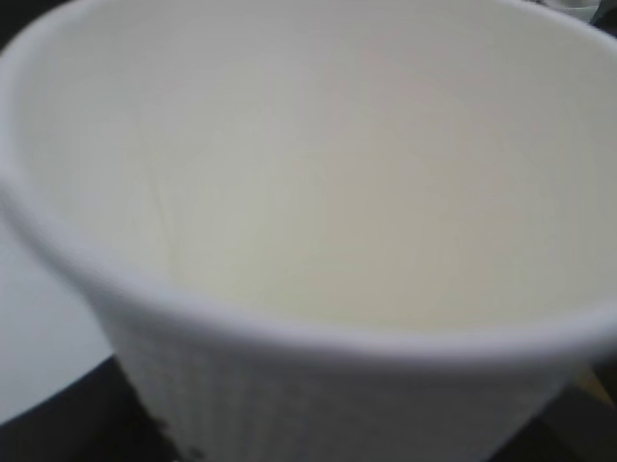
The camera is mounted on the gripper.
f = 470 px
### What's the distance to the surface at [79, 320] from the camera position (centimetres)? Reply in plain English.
Relative to the camera, the surface at [79, 320] sits at a depth of 33.6 centimetres.

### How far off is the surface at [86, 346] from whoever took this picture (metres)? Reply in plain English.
The depth of the surface at [86, 346] is 0.318 metres.

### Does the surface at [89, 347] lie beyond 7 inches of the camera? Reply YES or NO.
YES.

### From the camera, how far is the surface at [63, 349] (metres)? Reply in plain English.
The surface at [63, 349] sits 0.315 metres from the camera.

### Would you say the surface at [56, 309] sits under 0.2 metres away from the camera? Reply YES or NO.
NO.

